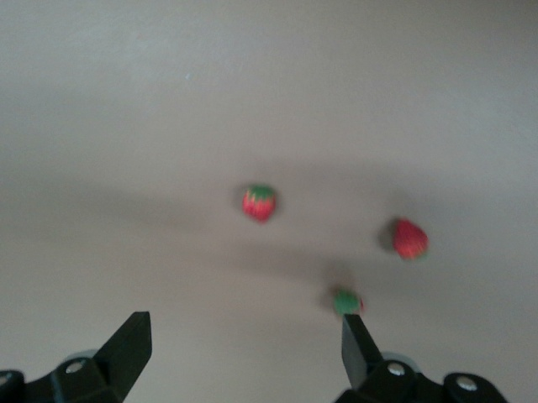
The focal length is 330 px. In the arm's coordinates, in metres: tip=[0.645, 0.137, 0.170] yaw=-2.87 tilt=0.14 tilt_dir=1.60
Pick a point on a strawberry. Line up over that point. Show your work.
Strawberry: at (409, 241)
Spot straight below the gripper: (263, 223)
Offset right in the image ~ 0.137 m
Offset up in the image ~ -0.012 m
Image right, in the arm's axes = (cos(yaw), sin(yaw)) = (cos(-2.87), sin(-2.87)) = (-0.963, -0.268)
Image up, in the arm's axes = (-sin(yaw), cos(yaw)) = (0.268, -0.963)
Move = offset right * image right + offset up * image up = 0.137 * (-0.963, -0.268) + (-0.012) * (0.268, -0.963) = (-0.135, -0.025) m
Target = tip + move = (0.645, 0.137) + (-0.135, -0.025) = (0.510, 0.112) m
Distance to move = sqrt((-0.135)**2 + (-0.025)**2) = 0.137 m
Lined up already (within 0.02 m)? 0.137 >= 0.02, so no
